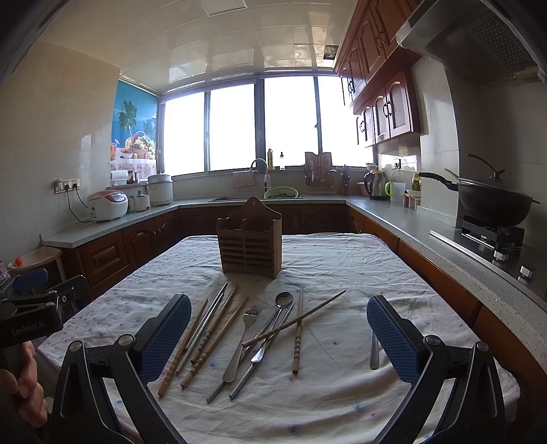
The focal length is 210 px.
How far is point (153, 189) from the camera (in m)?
1.733
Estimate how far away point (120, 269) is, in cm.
104.0
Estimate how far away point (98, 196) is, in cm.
105.7
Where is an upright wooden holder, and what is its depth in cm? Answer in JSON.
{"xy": [251, 244], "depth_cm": 49.3}
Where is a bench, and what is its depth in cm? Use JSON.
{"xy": [342, 393], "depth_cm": 18.8}
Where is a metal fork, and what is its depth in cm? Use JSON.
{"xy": [241, 345], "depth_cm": 27.9}
